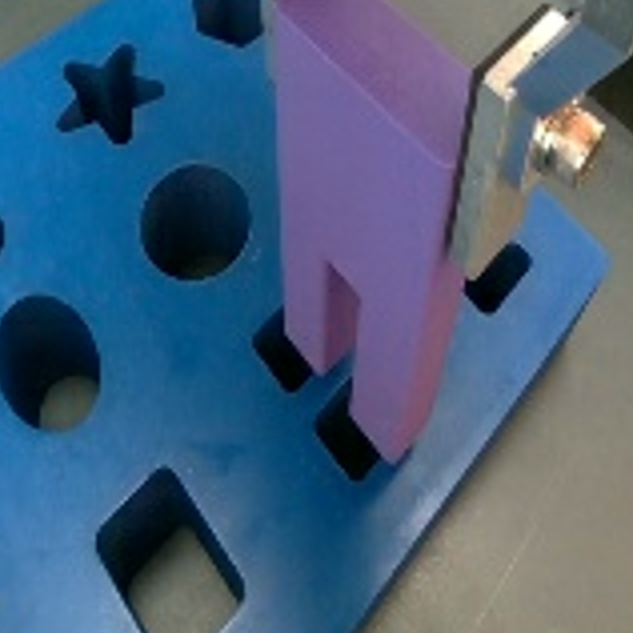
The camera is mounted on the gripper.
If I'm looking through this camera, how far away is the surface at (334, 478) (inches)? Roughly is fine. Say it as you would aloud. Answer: Eight inches.
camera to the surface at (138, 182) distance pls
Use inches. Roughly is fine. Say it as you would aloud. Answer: Ten inches.
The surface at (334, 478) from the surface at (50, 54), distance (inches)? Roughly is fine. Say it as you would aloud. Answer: Seven inches.
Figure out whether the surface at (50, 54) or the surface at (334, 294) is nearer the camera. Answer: The surface at (334, 294).
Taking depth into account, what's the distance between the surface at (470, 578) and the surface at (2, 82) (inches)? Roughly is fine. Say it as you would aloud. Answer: Ten inches.
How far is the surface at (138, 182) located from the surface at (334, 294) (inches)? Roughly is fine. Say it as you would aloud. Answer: Four inches.
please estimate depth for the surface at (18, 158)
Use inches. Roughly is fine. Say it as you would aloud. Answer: Ten inches.
